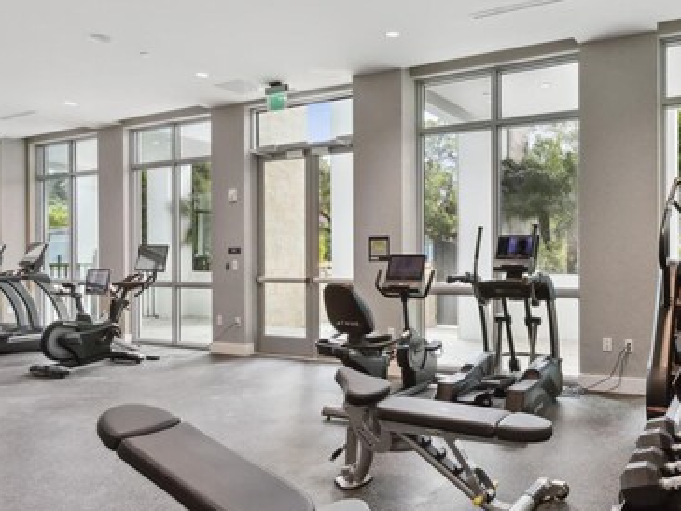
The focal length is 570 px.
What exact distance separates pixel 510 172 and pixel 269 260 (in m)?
3.55

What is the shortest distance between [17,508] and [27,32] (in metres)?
4.43

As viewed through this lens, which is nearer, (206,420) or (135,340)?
(206,420)

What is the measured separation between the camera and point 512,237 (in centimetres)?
473

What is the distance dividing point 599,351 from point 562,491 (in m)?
2.65

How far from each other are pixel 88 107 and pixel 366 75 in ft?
13.8

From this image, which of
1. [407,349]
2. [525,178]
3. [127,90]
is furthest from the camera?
[127,90]

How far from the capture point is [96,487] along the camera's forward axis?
11.2 ft

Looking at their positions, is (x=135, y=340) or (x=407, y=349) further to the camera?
(x=135, y=340)

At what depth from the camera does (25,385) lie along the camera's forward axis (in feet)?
21.1

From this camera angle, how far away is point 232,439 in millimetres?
4220

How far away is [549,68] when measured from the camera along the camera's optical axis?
18.6 ft

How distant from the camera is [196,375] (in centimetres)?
660

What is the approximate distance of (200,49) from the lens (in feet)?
20.0

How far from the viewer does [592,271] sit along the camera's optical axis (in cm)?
514

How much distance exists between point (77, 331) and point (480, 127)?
508 centimetres

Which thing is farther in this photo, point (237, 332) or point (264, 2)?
point (237, 332)

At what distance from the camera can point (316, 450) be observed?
12.6ft

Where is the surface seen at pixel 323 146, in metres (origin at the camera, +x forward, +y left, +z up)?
(7.30, 0.16, 1.36)

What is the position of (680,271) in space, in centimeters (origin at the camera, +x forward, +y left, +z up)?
(364, -235, -11)

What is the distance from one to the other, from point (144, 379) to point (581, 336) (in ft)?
14.9

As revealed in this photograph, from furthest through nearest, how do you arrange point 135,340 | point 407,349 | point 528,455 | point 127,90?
1. point 135,340
2. point 127,90
3. point 407,349
4. point 528,455

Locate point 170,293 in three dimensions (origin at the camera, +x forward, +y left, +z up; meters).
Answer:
(9.10, 2.43, -0.57)
